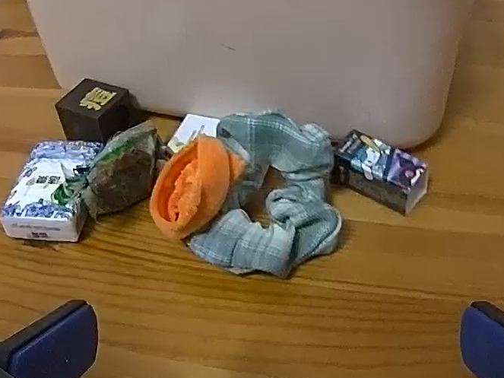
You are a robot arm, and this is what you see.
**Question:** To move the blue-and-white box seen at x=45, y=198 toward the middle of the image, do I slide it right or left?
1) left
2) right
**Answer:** 2)

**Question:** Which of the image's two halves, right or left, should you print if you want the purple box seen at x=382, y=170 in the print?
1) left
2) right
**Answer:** 2)

